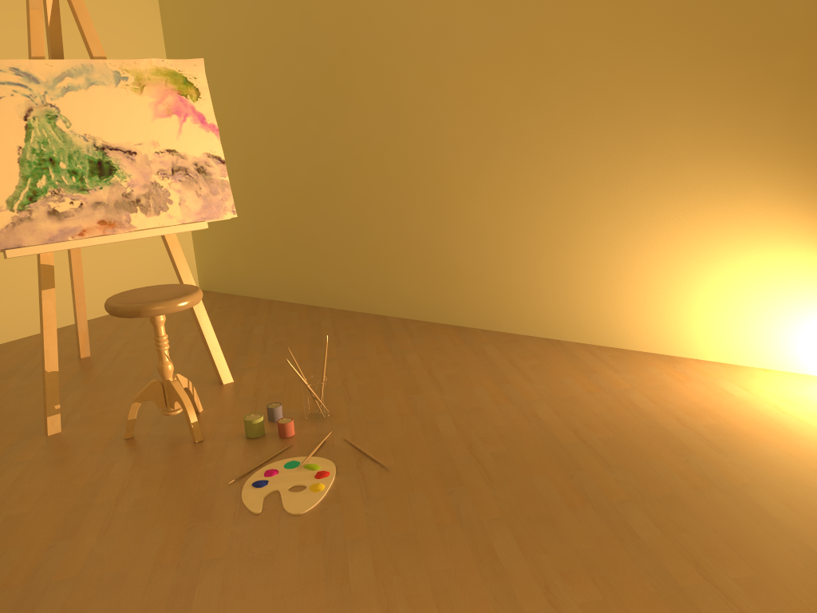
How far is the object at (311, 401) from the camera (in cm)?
279.6
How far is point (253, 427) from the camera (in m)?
2.641
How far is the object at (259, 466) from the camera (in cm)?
244.9
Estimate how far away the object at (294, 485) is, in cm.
229.8
